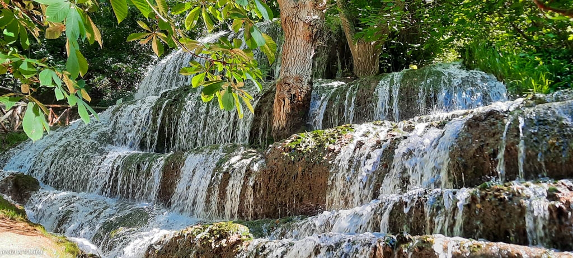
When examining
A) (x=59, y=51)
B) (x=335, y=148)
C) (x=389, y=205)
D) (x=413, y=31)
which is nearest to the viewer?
(x=389, y=205)

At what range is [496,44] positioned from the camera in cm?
674

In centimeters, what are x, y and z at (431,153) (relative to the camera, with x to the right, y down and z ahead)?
(142, 24, 391)

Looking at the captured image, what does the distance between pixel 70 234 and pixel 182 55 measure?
6820 millimetres

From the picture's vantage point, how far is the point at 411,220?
3.17 m

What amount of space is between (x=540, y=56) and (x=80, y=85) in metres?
6.63

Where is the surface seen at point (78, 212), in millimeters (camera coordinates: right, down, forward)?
(-3167, 1275, 6031)

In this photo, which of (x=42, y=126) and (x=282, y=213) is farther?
(x=282, y=213)

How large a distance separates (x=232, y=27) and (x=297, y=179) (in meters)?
3.09

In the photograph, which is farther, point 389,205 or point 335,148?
point 335,148

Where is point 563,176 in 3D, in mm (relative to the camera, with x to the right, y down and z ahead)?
(2217, 376, 3174)

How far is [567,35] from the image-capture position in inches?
227

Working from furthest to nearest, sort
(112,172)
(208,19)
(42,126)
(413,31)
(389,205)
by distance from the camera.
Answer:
(413,31) > (112,172) > (389,205) > (208,19) > (42,126)

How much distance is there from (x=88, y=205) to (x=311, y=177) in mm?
3911

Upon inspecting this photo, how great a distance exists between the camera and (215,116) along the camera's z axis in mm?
7660

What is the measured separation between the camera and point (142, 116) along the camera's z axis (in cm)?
867

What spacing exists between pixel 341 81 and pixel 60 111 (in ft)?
36.9

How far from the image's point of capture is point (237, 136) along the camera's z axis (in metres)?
7.20

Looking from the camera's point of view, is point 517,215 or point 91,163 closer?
point 517,215

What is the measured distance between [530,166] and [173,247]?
10.9 ft

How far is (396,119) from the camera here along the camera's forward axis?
19.6 feet

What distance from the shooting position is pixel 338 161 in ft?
14.8

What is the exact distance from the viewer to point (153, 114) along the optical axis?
27.9 ft
